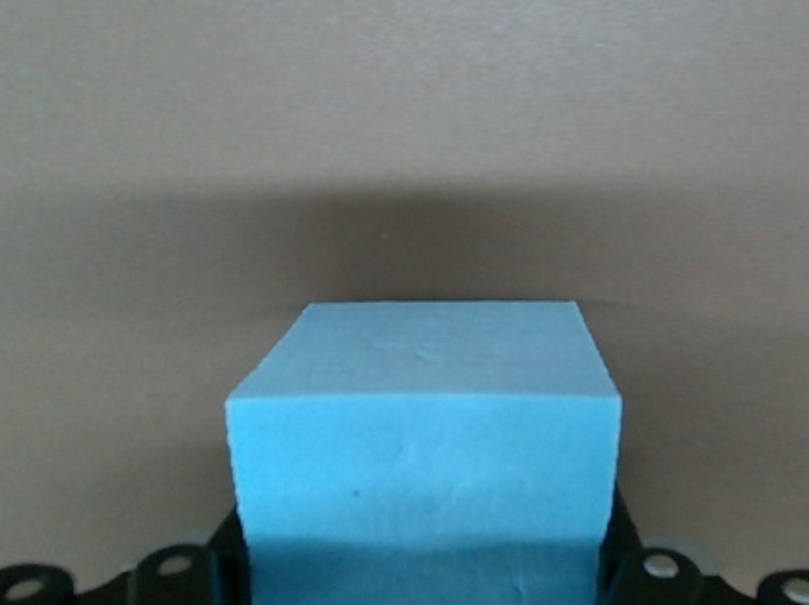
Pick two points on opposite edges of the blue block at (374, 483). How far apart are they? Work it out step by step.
Physical size ≈ 6.0 cm
Endpoints: (235, 483), (614, 483)
Size in the image = 614 - 235 = 379 px
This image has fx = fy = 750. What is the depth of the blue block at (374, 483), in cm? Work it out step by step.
Depth = focal length · physical size / size in the image = 750 · 6.0 / 379 = 11.9 cm
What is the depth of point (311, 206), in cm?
16.2
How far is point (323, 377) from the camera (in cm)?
12.3
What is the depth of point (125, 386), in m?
0.166
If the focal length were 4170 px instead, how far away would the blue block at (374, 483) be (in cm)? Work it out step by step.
Depth = focal length · physical size / size in the image = 4170 · 6.0 / 379 = 66.0 cm
